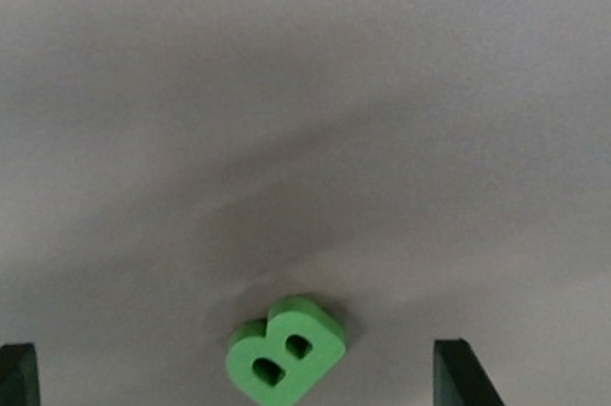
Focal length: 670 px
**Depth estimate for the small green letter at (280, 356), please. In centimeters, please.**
19.2 cm

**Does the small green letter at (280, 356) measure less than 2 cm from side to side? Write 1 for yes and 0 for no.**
0

